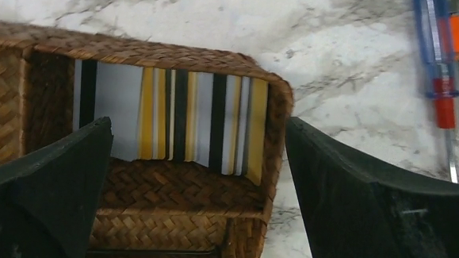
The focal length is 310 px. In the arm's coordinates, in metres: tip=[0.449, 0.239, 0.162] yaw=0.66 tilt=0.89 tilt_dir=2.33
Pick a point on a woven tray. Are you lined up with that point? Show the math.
Woven tray: at (189, 210)
Spot straight below the gripper: (217, 111)
Offset right in the image ≈ -0.013 m
Offset up in the image ≈ -0.059 m
Image right, in the arm's axes = (cos(yaw), sin(yaw)) = (cos(0.66), sin(0.66)) = (0.790, 0.613)
Image up, in the arm's axes = (-sin(yaw), cos(yaw)) = (-0.613, 0.790)
Move = offset right × image right + offset up × image up = -0.013 × (0.790, 0.613) + (-0.059) × (-0.613, 0.790) = (0.026, -0.055) m
Goal = tip + move = (0.449, 0.239) + (0.026, -0.055) = (0.475, 0.184) m
Length of the move = √(0.026² + (-0.055)²) = 0.061 m
Lined up (within 0.02 m)? 0.061 ≥ 0.02, so no
